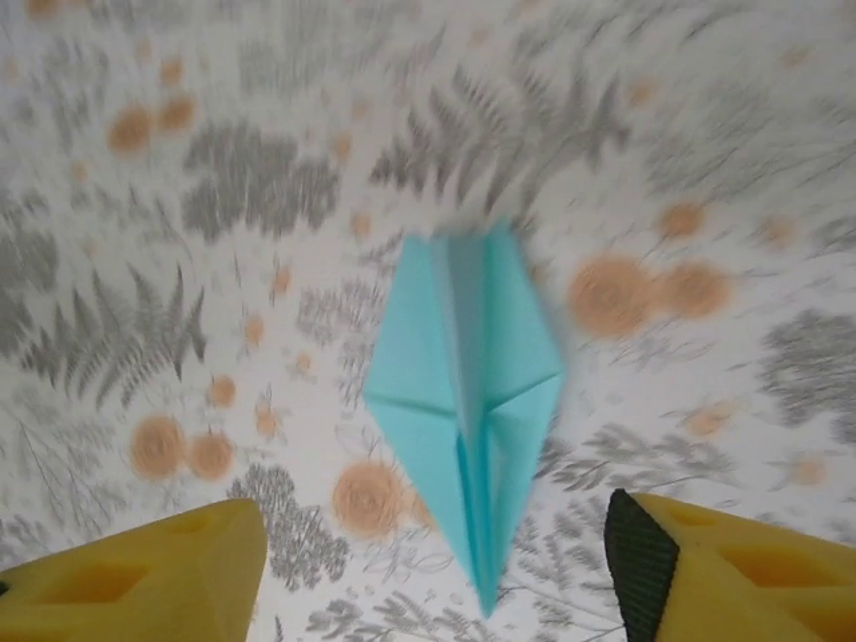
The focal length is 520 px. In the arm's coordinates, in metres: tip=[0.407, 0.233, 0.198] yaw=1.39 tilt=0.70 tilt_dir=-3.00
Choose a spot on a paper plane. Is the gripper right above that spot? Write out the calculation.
Paper plane: at (464, 380)
Where the gripper would land: (525, 465)
Error right in the image ≈ -0.027 m
Error up in the image ≈ 0.042 m
Image right, in the arm's axes = (cos(yaw), sin(yaw)) = (cos(1.39), sin(1.39)) = (0.180, 0.984)
Image up, in the arm's axes = (-sin(yaw), cos(yaw)) = (-0.984, 0.180)
Move = error right × image right + error up × image up = -0.027 × (0.180, 0.984) + 0.042 × (-0.984, 0.180) = (-0.046, -0.019) m
New position = tip + move = (0.407, 0.233) + (-0.046, -0.019) = (0.361, 0.214) m
Length of the move = √((-0.046)² + (-0.019)²) = 0.050 m
Lined up (within 0.02 m)? 0.050 ≥ 0.02, so no
